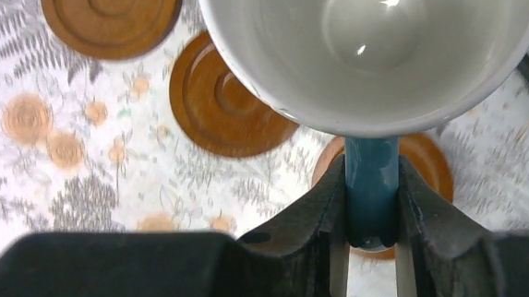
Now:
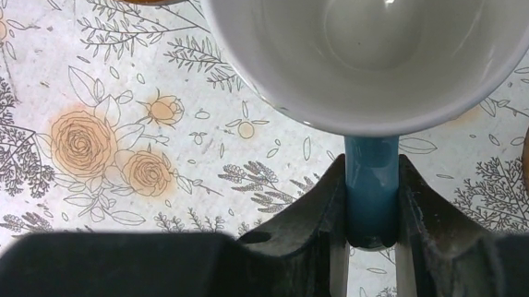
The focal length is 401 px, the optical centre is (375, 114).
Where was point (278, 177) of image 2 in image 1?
hidden
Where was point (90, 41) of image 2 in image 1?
[181, 173]
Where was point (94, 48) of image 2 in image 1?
[182, 177]
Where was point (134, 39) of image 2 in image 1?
[212, 176]
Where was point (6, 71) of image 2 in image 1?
[115, 183]
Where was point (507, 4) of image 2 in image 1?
moved
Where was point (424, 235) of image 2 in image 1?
on the gripper
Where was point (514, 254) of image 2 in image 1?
on the gripper
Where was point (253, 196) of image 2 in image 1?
hidden
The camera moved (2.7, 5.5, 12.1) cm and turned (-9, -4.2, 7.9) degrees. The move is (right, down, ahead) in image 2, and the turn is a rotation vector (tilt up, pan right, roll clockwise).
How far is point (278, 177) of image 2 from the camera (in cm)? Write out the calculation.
Match in image 1: hidden, so can't triangulate
Depth by eye ≈ 21.9 cm
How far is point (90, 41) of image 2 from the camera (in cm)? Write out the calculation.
Match in image 1: (181, 173)
Lens distortion: small
Without the rotation = (181, 173) rotated by (9, 4.2, -7.9) degrees = (224, 132)
Shift in x = 224 - 90 = 134 px
Pixels from centre = 224 - 375 = -151 px
Depth = (focal length · move right - pixels from centre · move ahead) / shift = (401 · 2.7 - (-151) · 12.1) / 134 = (1082.7 - (-1827.1)) / 134 = 2909.8 / 134 = 21.7 cm
